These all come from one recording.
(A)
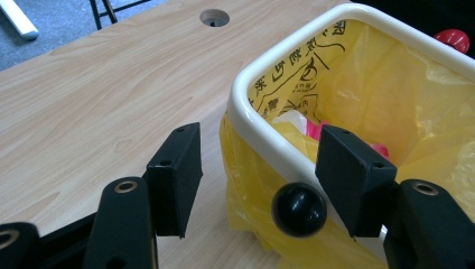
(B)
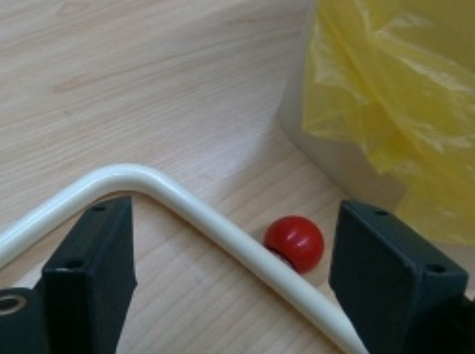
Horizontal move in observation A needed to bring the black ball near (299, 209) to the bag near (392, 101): right.
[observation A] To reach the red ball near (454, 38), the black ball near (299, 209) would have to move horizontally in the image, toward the right.
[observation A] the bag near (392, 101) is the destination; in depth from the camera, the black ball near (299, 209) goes farther
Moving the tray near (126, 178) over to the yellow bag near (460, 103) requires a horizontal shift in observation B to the right.
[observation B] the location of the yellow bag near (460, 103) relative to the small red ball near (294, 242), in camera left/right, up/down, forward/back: 40 mm to the right, 44 mm up and 41 mm back
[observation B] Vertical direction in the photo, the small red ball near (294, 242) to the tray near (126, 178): up.
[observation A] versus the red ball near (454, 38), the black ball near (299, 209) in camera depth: closer
